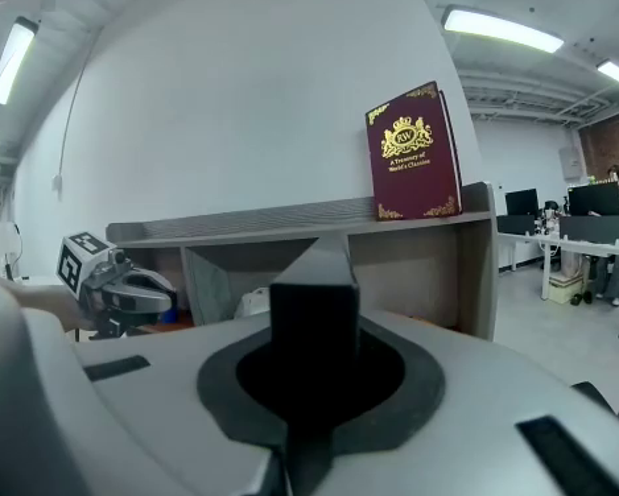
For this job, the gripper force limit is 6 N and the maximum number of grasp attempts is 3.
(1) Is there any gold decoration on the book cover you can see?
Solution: Yes, the cover has a gold crest and gold corner ornaments.
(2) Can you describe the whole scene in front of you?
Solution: A grey shelf unit stands against a plain pale wall, with a dark red, gold-decorated book upright on top of it. Another gripper with black-and-white markers is on the left, and part of a gripper fills the foreground. On the right, the room opens onto an office area with desks and monitors.
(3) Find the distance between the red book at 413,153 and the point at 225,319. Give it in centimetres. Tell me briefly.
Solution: 54.7 cm or so.
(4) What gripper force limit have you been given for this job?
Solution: The gripper force limit is 6 N.
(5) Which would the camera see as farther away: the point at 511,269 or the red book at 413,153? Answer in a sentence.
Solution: That's the point at 511,269.
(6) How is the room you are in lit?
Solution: The room is lit by bright, long light fixtures on the ceiling.
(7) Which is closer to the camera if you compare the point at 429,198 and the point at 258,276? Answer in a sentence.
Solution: That would be the point at 429,198.
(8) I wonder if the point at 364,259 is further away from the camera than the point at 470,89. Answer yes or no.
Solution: No.
